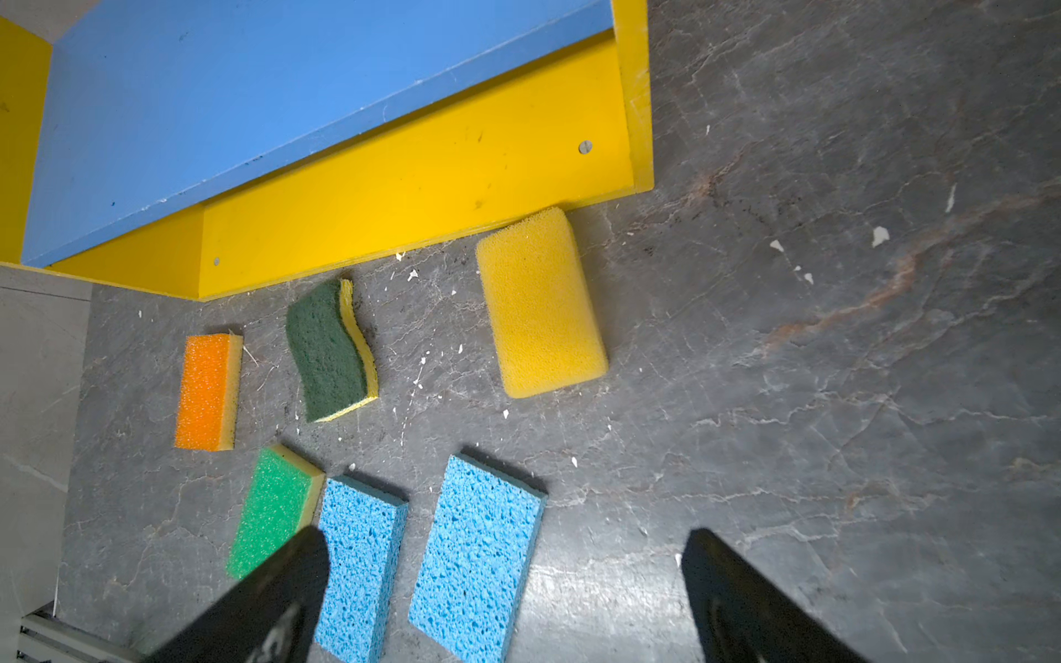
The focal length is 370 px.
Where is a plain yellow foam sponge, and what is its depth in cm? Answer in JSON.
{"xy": [547, 335], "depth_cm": 25.0}
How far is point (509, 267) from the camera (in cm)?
26.8
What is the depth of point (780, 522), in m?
0.209
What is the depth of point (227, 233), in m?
0.422
